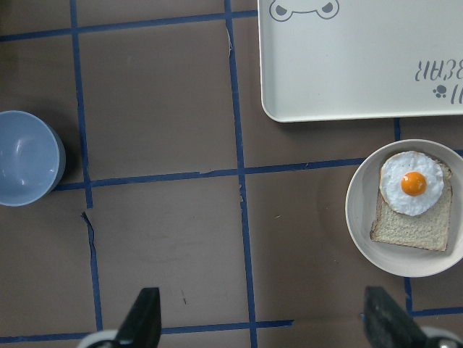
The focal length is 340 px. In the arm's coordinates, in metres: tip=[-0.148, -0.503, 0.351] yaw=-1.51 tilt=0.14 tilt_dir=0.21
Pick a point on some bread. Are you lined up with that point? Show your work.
Bread: pixel (425, 231)
Where the gripper would land: (249, 218)
Gap right in the picture ≈ 0.256 m
Gap up in the picture ≈ -0.021 m
Picture right, in the arm's axes = (cos(yaw), sin(yaw)) = (cos(-1.51), sin(-1.51)) = (0.061, -0.998)
Picture up, in the arm's axes = (-sin(yaw), cos(yaw)) = (0.998, 0.061)
Move = gap right · picture right + gap up · picture up = 0.256 · (0.061, -0.998) + (-0.021) · (0.998, 0.061) = (-0.005, -0.257) m
New position = tip + move = (-0.148, -0.503) + (-0.005, -0.257) = (-0.153, -0.760) m
Distance to move = √((-0.005)² + (-0.257)²) = 0.257 m
Lined up (within 0.02 m)? 0.257 ≥ 0.02, so no
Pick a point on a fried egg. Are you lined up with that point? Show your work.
Fried egg: pixel (412, 177)
Where the gripper would land: (249, 218)
Gap right in the picture ≈ 0.232 m
Gap up in the picture ≈ 0.059 m
Picture right, in the arm's axes = (cos(yaw), sin(yaw)) = (cos(-1.51), sin(-1.51)) = (0.061, -0.998)
Picture up, in the arm's axes = (-sin(yaw), cos(yaw)) = (0.998, 0.061)
Move = gap right · picture right + gap up · picture up = 0.232 · (0.061, -0.998) + 0.059 · (0.998, 0.061) = (0.073, -0.228) m
New position = tip + move = (-0.148, -0.503) + (0.073, -0.228) = (-0.075, -0.731) m
Distance to move = √(0.073² + (-0.228)²) = 0.239 m
Lined up (within 0.02 m)? 0.239 ≥ 0.02, so no
